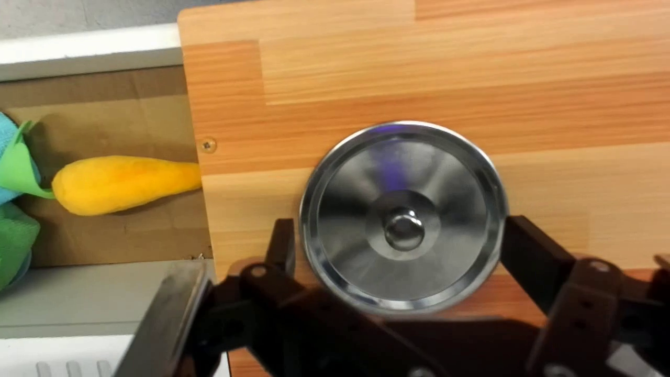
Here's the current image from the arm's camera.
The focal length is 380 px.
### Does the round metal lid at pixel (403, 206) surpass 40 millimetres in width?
Yep

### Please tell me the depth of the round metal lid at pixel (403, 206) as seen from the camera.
185 millimetres

